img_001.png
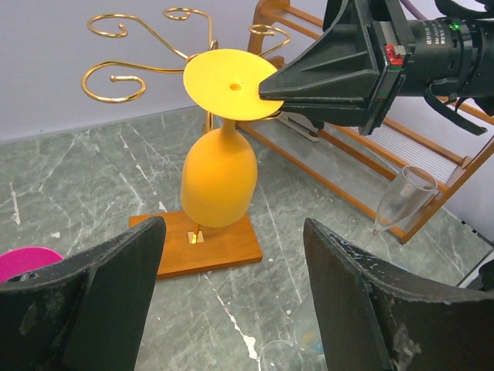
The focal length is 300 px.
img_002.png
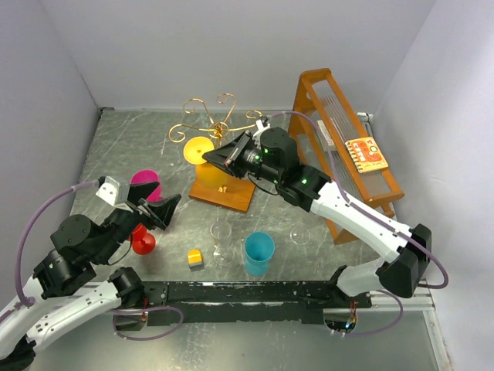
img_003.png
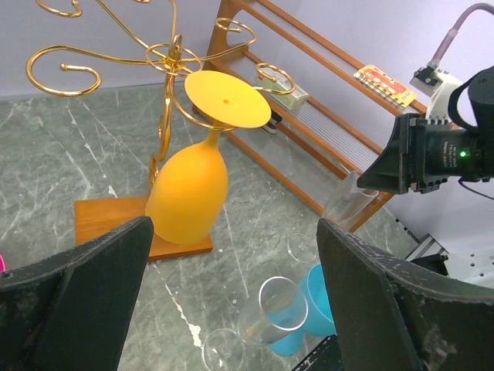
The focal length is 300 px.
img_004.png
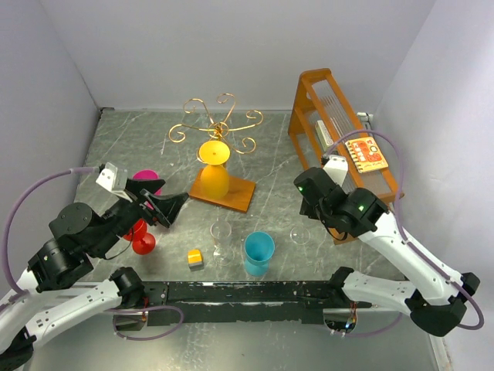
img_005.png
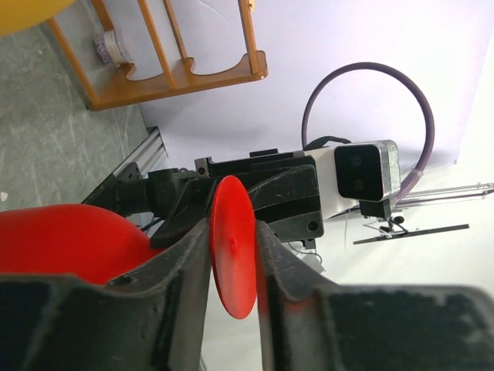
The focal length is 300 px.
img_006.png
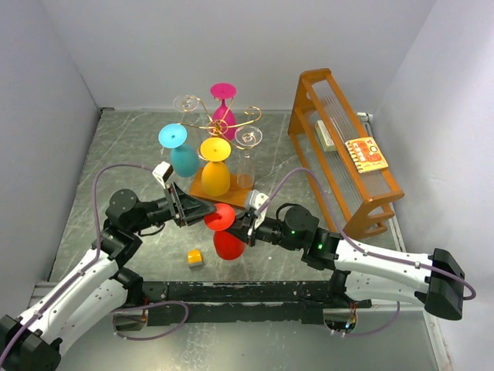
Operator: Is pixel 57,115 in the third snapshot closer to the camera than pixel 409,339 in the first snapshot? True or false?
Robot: False.
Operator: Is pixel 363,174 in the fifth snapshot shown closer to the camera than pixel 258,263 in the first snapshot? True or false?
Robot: True.
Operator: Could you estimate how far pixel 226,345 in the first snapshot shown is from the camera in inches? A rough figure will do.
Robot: 17 in.
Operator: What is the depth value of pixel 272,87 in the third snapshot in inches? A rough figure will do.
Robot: 25 in.
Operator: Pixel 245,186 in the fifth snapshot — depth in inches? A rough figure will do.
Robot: 9 in.
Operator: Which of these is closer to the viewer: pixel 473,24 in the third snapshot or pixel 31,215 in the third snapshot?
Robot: Pixel 31,215 in the third snapshot.
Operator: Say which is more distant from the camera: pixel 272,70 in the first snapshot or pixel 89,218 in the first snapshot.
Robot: Pixel 89,218 in the first snapshot.
